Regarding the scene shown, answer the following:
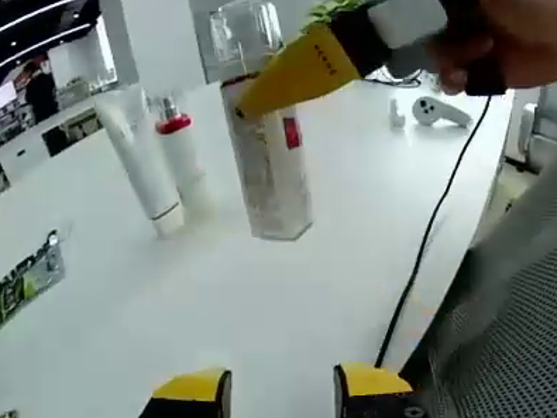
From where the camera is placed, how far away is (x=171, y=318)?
248 millimetres

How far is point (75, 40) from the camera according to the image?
154.17 inches

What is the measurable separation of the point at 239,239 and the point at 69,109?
297.5cm

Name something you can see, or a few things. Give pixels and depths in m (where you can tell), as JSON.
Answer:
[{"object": "white tube", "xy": [140, 158], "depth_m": 0.282}, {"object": "red-collared pump bottle", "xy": [182, 151], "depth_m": 0.326}, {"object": "white table", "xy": [236, 300], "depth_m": 0.257}, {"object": "clear bottle", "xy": [267, 144]}]

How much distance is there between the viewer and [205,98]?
0.979 m

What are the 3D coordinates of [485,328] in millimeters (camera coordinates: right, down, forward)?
(152, 83, 166)

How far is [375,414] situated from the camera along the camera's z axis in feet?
0.211

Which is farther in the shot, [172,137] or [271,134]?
[172,137]

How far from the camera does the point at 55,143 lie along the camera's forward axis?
3.015 meters

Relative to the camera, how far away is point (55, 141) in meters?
3.007

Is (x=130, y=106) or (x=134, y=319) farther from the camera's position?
(x=130, y=106)

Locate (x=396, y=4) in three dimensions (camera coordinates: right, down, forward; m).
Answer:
(0.046, -0.082, 0.092)

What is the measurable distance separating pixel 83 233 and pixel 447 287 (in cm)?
48.2

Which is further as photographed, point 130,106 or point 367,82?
point 367,82

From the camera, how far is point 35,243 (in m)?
0.391

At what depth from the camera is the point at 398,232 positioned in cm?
30.2

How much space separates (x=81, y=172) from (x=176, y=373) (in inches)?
24.38

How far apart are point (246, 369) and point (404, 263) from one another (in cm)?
17.3
